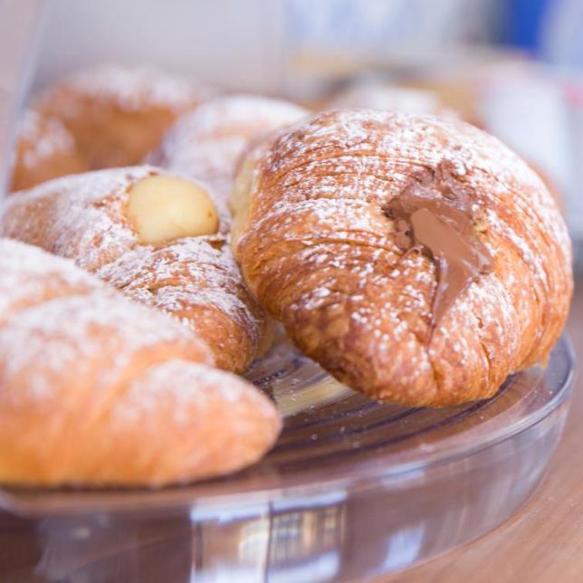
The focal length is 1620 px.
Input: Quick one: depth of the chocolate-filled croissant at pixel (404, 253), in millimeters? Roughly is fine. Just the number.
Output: 468
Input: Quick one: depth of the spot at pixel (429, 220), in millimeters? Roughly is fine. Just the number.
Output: 474
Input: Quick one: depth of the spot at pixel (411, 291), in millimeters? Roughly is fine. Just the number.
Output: 460
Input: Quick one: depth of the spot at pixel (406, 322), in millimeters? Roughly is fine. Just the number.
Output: 455
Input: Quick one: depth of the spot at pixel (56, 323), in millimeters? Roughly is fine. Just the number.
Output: 414
